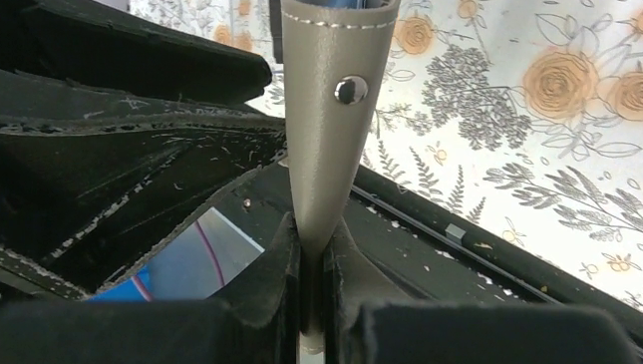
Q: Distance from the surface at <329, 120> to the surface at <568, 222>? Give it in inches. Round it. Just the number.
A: 9
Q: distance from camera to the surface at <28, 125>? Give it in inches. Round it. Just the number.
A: 3
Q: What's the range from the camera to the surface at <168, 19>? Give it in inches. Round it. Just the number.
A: 22
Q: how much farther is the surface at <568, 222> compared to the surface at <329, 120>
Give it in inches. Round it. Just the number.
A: 7
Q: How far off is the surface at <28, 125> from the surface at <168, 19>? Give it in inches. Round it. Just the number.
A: 21
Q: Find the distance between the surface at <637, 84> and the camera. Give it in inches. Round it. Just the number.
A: 9
